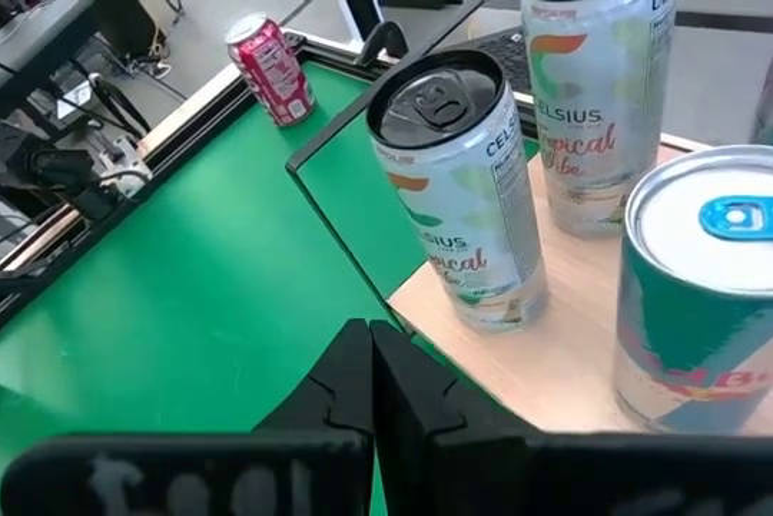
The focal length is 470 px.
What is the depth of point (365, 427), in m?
0.062
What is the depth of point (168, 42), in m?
3.532
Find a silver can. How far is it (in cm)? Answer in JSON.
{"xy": [597, 40], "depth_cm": 18.8}
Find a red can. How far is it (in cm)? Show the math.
Pixel: (264, 58)
Edges: (247, 82), (294, 57)
Span in pixels = sqrt((294 - 247)**2 + (82 - 57)**2) = 53 px
Real span ~ 6.3 cm
Distance = focal length * real span / span in pixels = 470 * 6.3 / 53 = 55.9 cm
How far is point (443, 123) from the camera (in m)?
0.173
